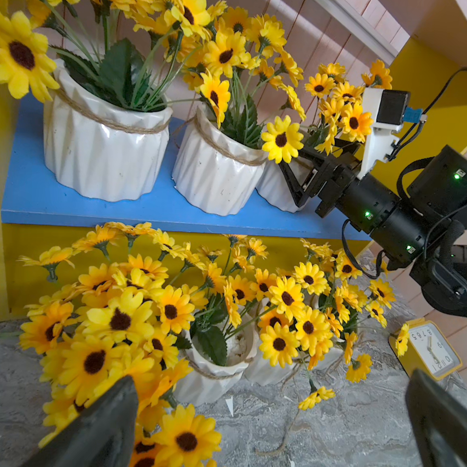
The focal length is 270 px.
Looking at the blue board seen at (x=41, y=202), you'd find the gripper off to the right in this shot.
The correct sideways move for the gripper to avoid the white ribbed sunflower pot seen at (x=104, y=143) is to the right.
